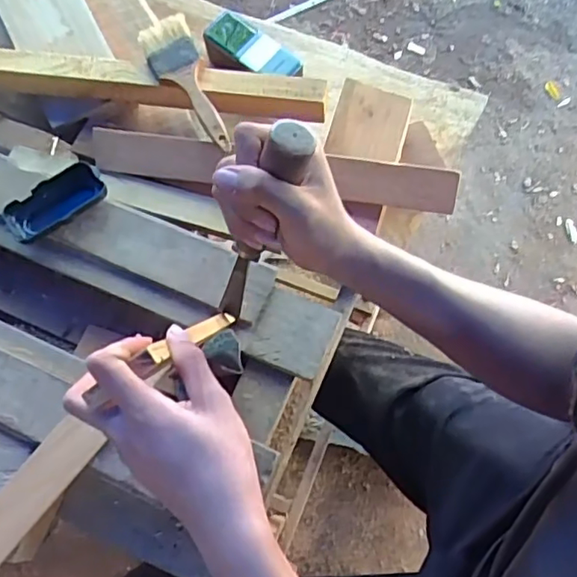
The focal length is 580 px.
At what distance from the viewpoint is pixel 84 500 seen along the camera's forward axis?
2.017 feet

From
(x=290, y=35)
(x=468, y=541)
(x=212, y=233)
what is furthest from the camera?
(x=290, y=35)

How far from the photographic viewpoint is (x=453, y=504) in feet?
1.98

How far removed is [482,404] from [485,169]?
86.4 cm

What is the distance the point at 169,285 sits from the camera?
0.62 metres

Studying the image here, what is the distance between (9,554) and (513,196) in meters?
1.22

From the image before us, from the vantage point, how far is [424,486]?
0.65 m

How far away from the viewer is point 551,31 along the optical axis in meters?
1.43

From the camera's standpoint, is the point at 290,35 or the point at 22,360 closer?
the point at 22,360

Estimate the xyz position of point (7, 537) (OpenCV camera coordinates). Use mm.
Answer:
(-266, 236, 546)

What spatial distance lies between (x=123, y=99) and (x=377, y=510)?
36.35 inches

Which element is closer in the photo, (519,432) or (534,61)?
(519,432)

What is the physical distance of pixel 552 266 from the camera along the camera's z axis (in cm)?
130.0

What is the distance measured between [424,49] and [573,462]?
1.17 m

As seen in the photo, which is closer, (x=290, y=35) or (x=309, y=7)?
(x=290, y=35)

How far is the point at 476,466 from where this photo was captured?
0.60m

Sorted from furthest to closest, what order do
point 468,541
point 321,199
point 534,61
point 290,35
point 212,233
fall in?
point 534,61 → point 290,35 → point 212,233 → point 468,541 → point 321,199

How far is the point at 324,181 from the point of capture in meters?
0.39

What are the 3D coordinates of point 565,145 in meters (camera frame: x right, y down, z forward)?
(0.653, -0.338, 1.360)

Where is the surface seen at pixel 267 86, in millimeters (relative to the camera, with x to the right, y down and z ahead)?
(-23, -225, 642)

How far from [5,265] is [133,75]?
27.4 centimetres

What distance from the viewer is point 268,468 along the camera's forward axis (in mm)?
568

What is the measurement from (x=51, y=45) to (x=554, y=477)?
76.4cm
